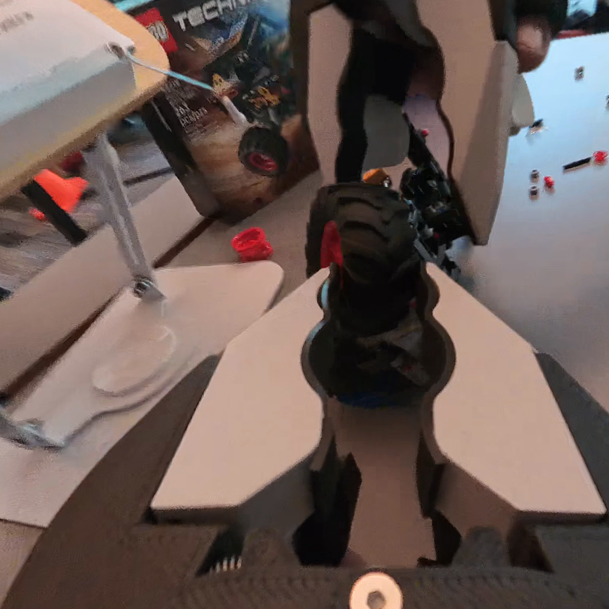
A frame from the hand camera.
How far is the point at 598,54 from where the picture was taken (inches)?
18.0 inches.
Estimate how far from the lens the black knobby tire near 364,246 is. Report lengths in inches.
5.0 inches.
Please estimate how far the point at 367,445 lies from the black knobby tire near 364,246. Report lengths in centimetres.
13.3 centimetres.
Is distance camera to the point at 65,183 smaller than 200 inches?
Yes.
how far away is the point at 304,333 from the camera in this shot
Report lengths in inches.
4.0 inches.
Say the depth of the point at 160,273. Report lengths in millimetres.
434 millimetres.
